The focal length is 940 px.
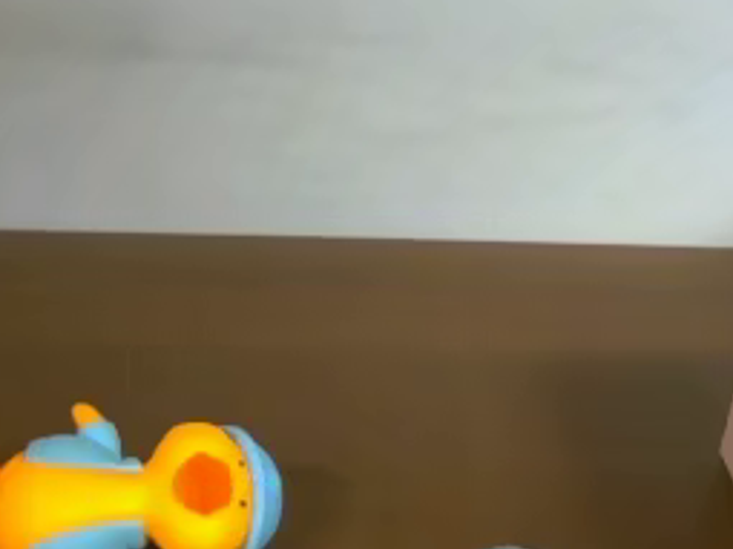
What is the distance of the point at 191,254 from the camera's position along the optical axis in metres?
0.61

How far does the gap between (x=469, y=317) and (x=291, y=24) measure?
0.677ft

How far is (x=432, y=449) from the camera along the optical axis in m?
0.41

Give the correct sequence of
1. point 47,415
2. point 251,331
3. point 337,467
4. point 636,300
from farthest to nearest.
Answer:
1. point 636,300
2. point 251,331
3. point 47,415
4. point 337,467

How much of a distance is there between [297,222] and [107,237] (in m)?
0.12

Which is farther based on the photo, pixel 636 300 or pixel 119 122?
pixel 119 122

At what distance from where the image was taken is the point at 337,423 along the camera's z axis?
433mm

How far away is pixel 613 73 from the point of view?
578 mm

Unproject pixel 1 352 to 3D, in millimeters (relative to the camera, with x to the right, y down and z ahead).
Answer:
(-188, 41, 491)

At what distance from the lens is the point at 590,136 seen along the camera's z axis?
59.6 centimetres

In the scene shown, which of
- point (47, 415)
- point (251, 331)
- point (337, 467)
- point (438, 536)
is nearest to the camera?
point (438, 536)

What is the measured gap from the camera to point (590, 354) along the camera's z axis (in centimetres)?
49.3

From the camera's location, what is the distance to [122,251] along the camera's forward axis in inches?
24.06

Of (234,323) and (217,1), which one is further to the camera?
(217,1)

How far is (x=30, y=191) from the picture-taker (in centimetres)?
62.9

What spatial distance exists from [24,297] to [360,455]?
9.79 inches

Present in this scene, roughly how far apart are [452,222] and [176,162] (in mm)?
183

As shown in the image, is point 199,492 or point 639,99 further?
point 639,99

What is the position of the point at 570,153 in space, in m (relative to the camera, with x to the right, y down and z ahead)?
(0.131, -0.076, 0.601)

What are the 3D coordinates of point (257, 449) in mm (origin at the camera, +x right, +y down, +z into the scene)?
(-39, 64, 336)

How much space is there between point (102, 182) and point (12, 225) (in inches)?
2.81

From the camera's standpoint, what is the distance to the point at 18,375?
0.47 m

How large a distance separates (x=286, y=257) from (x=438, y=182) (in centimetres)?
11.0
